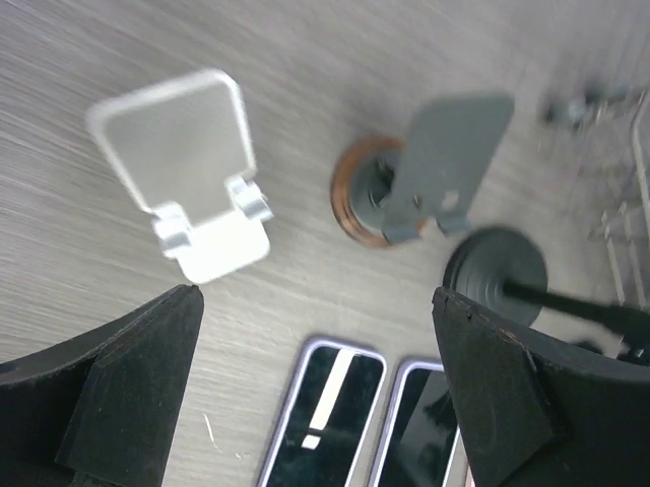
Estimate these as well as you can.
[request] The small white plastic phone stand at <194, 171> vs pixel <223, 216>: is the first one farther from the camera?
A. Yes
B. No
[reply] B
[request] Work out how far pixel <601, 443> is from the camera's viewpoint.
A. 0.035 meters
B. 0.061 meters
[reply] B
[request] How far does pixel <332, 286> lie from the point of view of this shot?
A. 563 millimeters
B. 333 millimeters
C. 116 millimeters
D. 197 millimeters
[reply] B
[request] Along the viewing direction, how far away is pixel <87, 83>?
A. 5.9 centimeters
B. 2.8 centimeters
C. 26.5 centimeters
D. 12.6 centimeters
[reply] C
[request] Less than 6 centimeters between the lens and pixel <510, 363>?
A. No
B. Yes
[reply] A
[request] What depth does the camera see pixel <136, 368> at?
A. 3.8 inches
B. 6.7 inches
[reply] A
